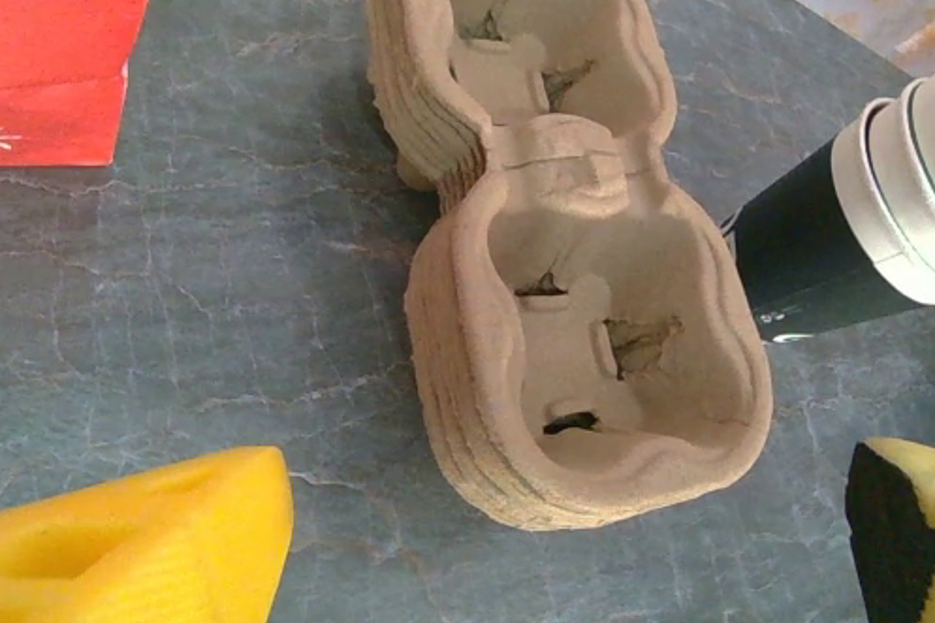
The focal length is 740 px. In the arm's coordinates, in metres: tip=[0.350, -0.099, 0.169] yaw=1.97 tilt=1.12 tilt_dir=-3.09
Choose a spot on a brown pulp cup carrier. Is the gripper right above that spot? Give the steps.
Brown pulp cup carrier: at (591, 366)
Going straight down, the gripper lands at: (243, 579)
Error right in the picture ≈ 0.092 m
Error up in the picture ≈ 0.069 m
Picture right, in the arm's axes = (cos(yaw), sin(yaw)) = (cos(1.97), sin(1.97)) = (-0.389, 0.921)
Picture up, in the arm's axes = (-sin(yaw), cos(yaw)) = (-0.921, -0.389)
Move = error right · picture right + error up · picture up = 0.092 · (-0.389, 0.921) + 0.069 · (-0.921, -0.389) = (-0.099, 0.058) m
Target = tip + move = (0.350, -0.099) + (-0.099, 0.058) = (0.251, -0.041) m
Length of the move = √((-0.099)² + 0.058²) = 0.115 m
Lined up (within 0.02 m)? 0.115 ≥ 0.02, so no
